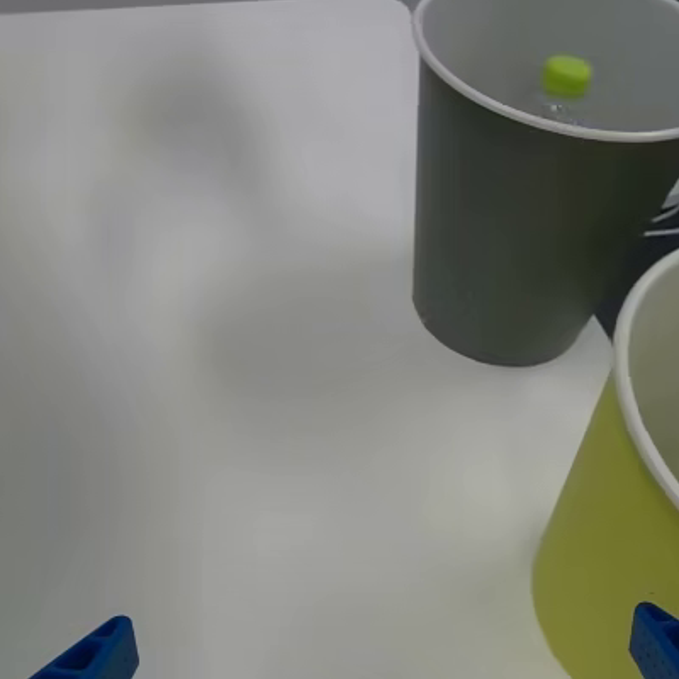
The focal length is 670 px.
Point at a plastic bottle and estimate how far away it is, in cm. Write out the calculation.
Pixel: (564, 78)
Edges: (542, 86), (587, 92)
Apparent size = √((587 - 542)² + (92 - 86)²) = 45 px
Actual size ≈ 3.0 cm
Distance from the camera = focal length · actual size / apparent size = 670 · 3.0 / 45 = 44.7 cm
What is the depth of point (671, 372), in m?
0.380
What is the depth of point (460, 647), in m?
0.431
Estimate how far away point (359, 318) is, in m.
0.581
